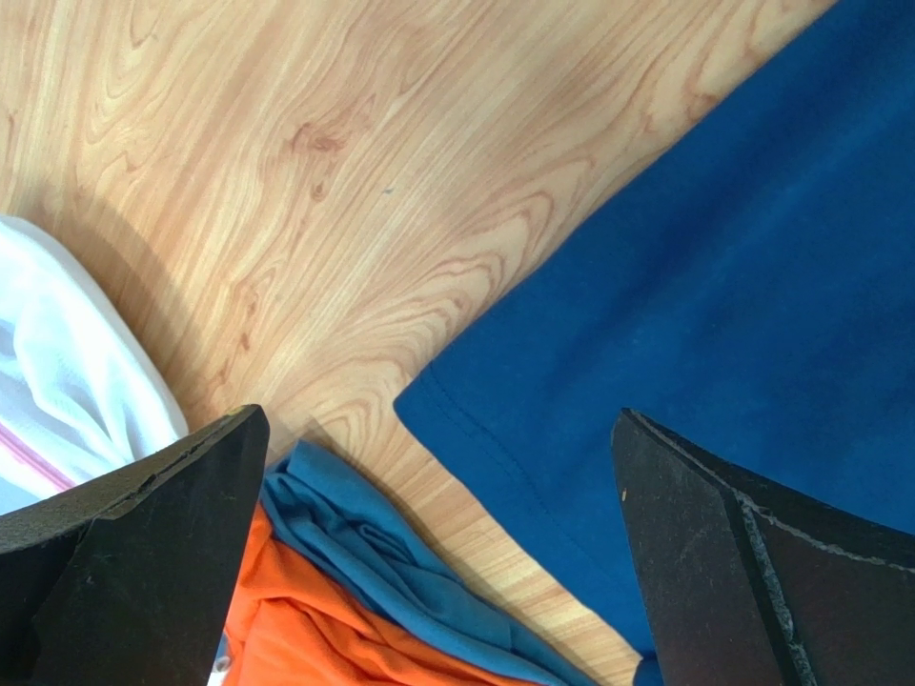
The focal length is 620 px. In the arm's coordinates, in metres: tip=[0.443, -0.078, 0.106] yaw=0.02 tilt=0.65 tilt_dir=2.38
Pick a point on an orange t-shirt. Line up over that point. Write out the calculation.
Orange t-shirt: at (308, 639)
Going straight down, the gripper lands at: (560, 309)
Error right in the picture ≈ -0.085 m
Error up in the picture ≈ -0.158 m
Picture right, in the arm's axes = (cos(yaw), sin(yaw)) = (cos(0.02), sin(0.02)) = (1.000, 0.020)
Picture up, in the arm's axes = (-sin(yaw), cos(yaw)) = (-0.020, 1.000)
Move = error right × picture right + error up × picture up = -0.085 × (1.000, 0.020) + (-0.158) × (-0.020, 1.000) = (-0.082, -0.160) m
Goal = tip + move = (0.443, -0.078) + (-0.082, -0.160) = (0.361, -0.238) m
Length of the move = √((-0.082)² + (-0.160)²) = 0.180 m
Lined up already (within 0.02 m)? 0.180 ≥ 0.02, so no
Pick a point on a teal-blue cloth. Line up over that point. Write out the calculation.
Teal-blue cloth: at (334, 517)
Going straight down, the gripper lands at: (560, 309)
Error right in the picture ≈ -0.097 m
Error up in the picture ≈ -0.122 m
Picture right, in the arm's axes = (cos(yaw), sin(yaw)) = (cos(0.02), sin(0.02)) = (1.000, 0.020)
Picture up, in the arm's axes = (-sin(yaw), cos(yaw)) = (-0.020, 1.000)
Move = error right × picture right + error up × picture up = -0.097 × (1.000, 0.020) + (-0.122) × (-0.020, 1.000) = (-0.095, -0.124) m
Goal = tip + move = (0.443, -0.078) + (-0.095, -0.124) = (0.348, -0.202) m
Length of the move = √((-0.095)² + (-0.124)²) = 0.156 m
Lined up already (within 0.02 m)? 0.156 ≥ 0.02, so no
